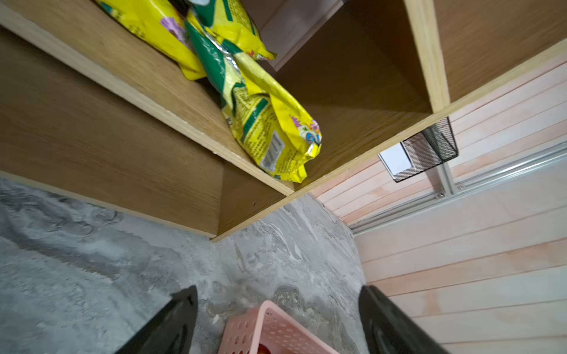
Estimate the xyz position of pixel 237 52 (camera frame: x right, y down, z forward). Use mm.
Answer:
(-28, -83, 137)

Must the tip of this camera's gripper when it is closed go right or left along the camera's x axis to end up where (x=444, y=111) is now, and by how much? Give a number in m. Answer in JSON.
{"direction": "right", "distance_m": 0.126}

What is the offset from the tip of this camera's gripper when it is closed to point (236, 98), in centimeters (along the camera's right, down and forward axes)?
(-3.2, -10.9, 5.5)

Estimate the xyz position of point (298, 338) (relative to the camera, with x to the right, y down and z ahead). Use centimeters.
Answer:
(2.8, 20.7, 27.8)

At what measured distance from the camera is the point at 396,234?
2.556 feet

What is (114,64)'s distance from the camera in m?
0.122

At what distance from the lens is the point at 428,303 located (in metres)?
0.634

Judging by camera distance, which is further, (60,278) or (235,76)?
(60,278)

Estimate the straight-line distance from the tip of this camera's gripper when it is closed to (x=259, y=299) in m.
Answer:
0.276

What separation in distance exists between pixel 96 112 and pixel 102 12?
164 millimetres

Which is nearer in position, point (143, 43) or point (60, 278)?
point (143, 43)

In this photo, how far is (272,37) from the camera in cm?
39.7

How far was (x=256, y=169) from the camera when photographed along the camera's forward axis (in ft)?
0.625

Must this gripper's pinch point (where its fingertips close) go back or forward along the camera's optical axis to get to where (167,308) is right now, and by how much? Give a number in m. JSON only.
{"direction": "back", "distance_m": 0.021}

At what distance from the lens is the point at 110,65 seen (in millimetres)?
120

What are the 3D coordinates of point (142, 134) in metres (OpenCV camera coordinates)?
(-0.191, -0.061, 0.279)

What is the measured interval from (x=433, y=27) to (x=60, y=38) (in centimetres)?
20.0

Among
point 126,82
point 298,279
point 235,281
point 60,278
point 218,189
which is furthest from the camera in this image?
point 298,279

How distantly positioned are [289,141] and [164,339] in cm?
11.4

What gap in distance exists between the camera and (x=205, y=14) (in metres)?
0.129

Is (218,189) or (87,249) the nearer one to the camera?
(87,249)

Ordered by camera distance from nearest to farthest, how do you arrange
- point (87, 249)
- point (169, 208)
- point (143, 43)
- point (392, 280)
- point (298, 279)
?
point (143, 43), point (87, 249), point (169, 208), point (298, 279), point (392, 280)

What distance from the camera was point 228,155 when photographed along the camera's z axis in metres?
0.173

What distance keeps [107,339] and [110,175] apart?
0.155 metres

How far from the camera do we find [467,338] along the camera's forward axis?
21.67 inches

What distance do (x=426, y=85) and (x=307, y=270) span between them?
427 millimetres

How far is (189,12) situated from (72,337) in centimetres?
26.3
